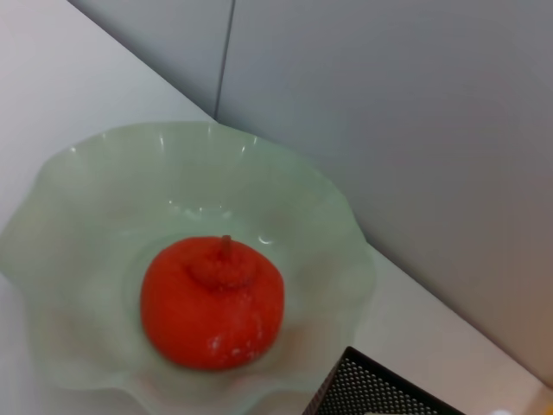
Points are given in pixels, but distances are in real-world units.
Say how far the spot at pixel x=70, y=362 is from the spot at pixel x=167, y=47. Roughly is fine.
about 31 centimeters
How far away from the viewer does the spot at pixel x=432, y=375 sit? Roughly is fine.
about 35 centimeters
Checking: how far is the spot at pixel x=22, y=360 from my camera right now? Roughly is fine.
about 30 centimeters
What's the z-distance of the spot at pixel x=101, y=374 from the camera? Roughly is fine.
about 28 centimeters
